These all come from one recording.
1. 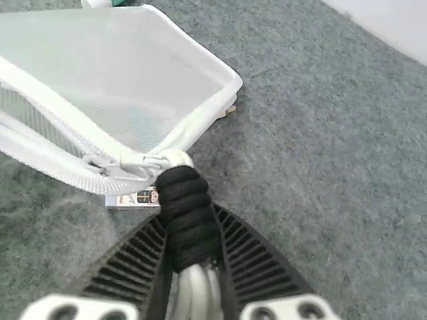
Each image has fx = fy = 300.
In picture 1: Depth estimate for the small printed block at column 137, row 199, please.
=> 23.9 cm.
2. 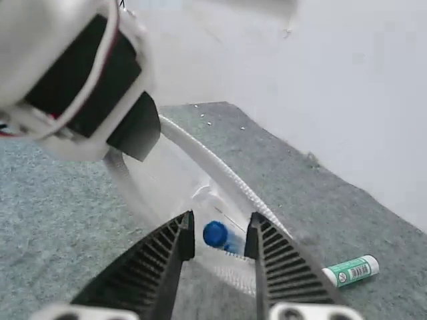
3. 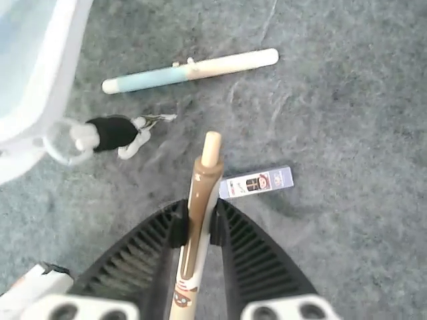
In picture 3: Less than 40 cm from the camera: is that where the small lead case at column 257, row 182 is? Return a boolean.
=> True
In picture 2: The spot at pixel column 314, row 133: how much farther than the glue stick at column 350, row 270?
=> 22.6 cm.
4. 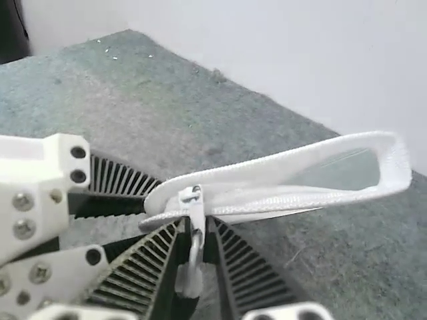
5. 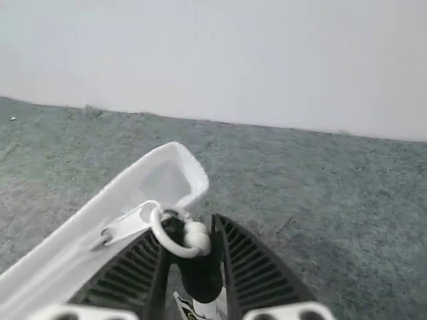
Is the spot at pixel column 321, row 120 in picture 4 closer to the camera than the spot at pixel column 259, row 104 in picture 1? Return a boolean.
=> False
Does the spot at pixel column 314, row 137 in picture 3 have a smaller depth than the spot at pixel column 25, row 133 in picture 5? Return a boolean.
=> True
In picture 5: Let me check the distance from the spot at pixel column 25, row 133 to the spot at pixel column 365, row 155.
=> 58.0 cm.
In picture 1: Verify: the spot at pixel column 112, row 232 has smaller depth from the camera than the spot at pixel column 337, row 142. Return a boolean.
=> True
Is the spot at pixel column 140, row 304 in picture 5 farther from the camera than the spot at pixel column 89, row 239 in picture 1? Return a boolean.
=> False
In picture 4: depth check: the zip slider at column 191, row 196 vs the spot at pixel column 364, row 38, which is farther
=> The spot at pixel column 364, row 38.
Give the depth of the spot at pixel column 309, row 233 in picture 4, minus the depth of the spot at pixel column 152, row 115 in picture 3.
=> 5.5 cm.
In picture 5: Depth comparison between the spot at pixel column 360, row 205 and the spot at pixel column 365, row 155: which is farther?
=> The spot at pixel column 365, row 155.
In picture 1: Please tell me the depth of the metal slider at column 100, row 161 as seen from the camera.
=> 11.8 cm.
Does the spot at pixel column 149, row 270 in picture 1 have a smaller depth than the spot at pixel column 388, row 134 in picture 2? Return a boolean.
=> True
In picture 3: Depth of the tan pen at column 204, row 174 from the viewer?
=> 11.4 cm.
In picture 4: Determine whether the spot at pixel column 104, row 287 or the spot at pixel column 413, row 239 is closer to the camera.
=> The spot at pixel column 104, row 287.
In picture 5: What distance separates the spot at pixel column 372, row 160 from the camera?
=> 40.4 cm.
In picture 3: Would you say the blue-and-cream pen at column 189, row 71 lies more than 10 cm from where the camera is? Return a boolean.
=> True
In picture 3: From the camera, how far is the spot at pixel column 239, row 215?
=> 12.0 cm.
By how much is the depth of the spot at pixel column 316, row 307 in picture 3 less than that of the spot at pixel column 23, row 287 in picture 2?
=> 14.8 cm.
